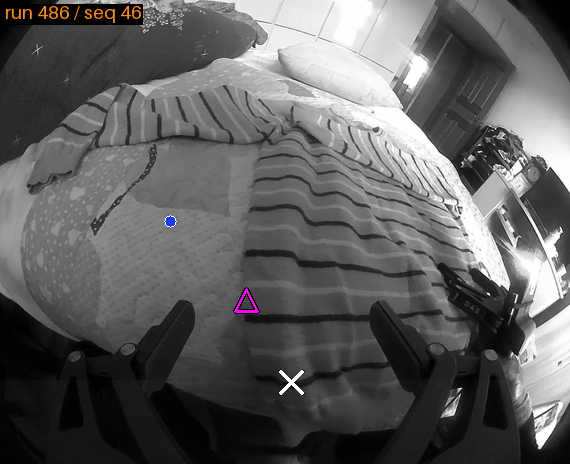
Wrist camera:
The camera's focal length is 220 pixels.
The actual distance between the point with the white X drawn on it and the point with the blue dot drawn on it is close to 14 cm.
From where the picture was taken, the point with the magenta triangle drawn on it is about 13 cm away.
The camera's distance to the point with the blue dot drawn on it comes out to 15 cm.
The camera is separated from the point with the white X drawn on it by 11 cm.
